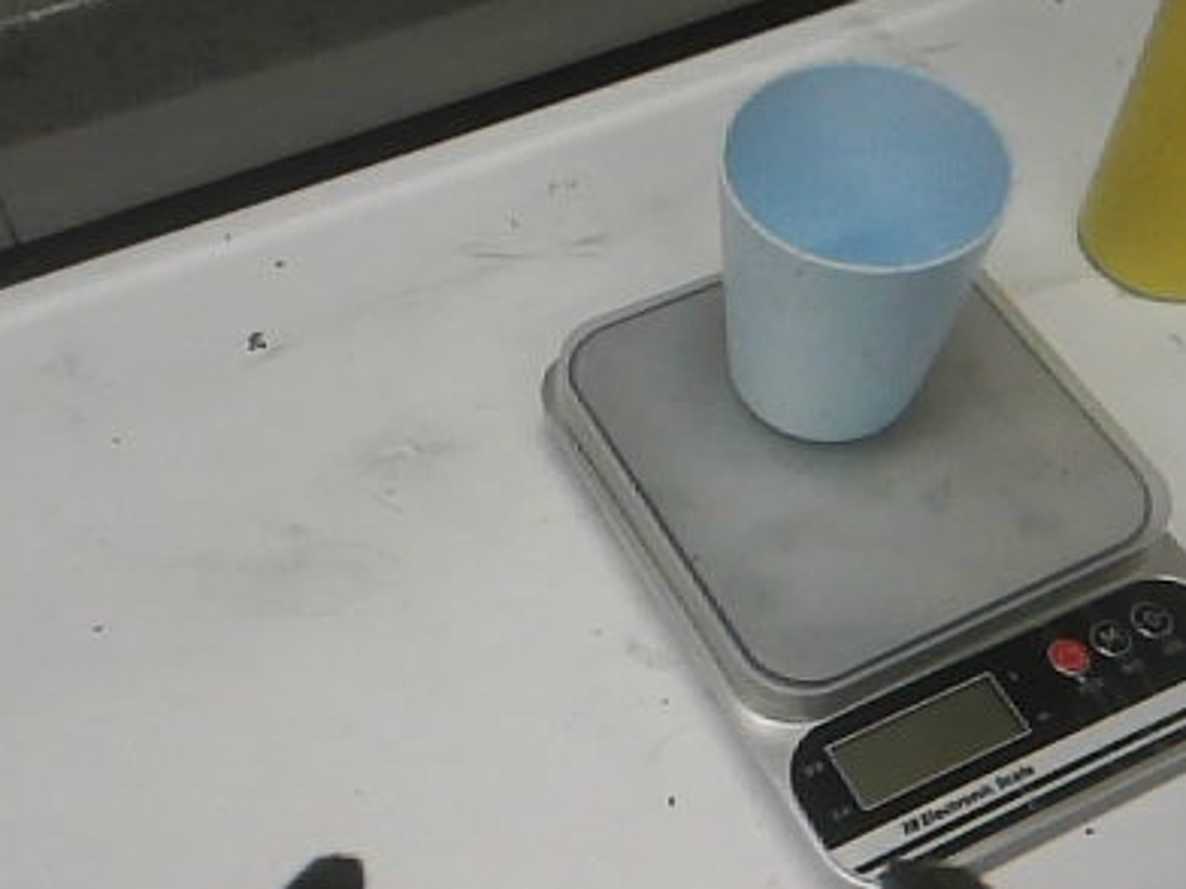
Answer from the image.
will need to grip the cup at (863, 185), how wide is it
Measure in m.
Approx. 0.065 meters
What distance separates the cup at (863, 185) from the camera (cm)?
Approx. 41.9 centimeters
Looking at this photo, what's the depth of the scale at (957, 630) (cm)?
Approx. 40.8 centimeters
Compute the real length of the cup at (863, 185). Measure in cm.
Approx. 9.9 centimeters
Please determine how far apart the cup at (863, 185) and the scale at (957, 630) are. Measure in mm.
Approx. 128 millimeters
